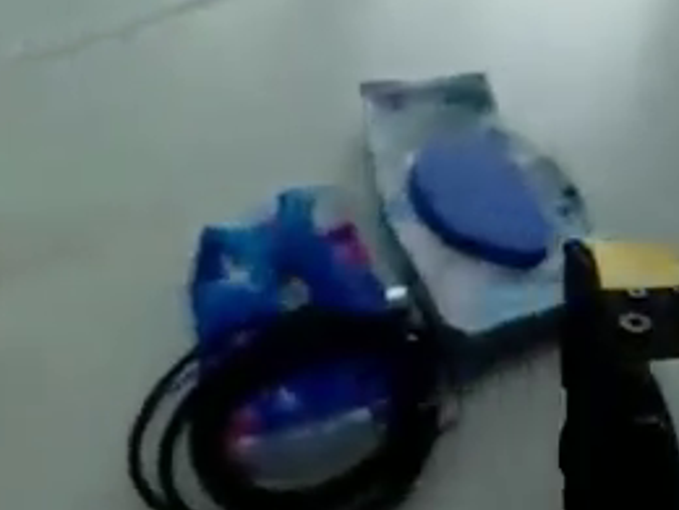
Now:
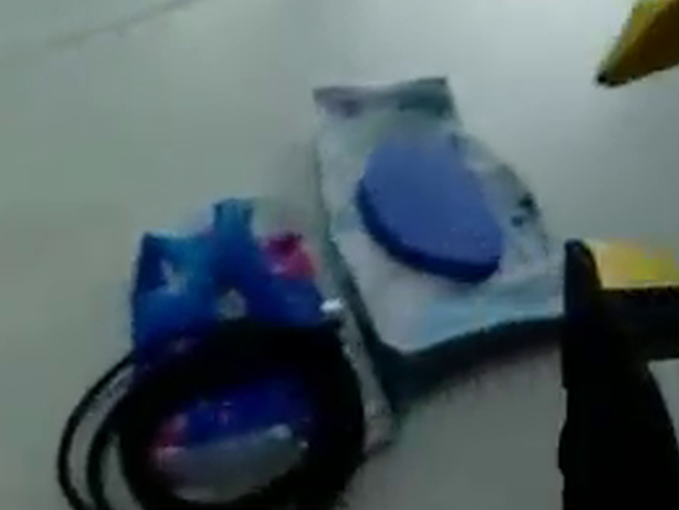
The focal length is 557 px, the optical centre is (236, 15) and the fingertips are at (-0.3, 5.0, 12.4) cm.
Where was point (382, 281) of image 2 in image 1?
[439, 268]
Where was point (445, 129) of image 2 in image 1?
[485, 123]
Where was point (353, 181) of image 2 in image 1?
[404, 173]
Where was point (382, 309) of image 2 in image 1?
[442, 295]
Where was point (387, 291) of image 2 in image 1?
[444, 278]
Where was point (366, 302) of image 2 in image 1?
[428, 287]
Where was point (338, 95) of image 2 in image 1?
[384, 89]
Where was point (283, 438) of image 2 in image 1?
[362, 421]
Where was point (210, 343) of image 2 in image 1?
[272, 334]
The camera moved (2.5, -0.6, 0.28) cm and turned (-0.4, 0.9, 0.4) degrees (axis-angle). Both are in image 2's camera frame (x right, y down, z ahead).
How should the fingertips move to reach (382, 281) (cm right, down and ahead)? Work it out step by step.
Match in image 1: (439, 268)
Lens distortion: too large to triangulate
Depth by eye ~ 23.2 cm
Right of the camera ~ 6.8 cm
Down from the camera ~ 12.4 cm
From the fingertips = (right, down, depth) - fingertips = (6.8, 12.4, 23.2) - (-0.3, 5.0, 12.4) = (7.1, 7.4, 10.8) cm
Would closing now pinch that exact spot? no
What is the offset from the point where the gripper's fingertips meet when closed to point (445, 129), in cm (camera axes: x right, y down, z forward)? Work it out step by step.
Match in image 1: (485, 123)
Lens distortion: too large to triangulate
Depth by eye ~ 34.9 cm
Right of the camera ~ 14.0 cm
Down from the camera ~ 7.6 cm
From the fingertips = (right, down, depth) - fingertips = (14.0, 7.6, 34.9) - (-0.3, 5.0, 12.4) = (14.3, 2.6, 22.5) cm
Would closing now pinch that exact spot? no
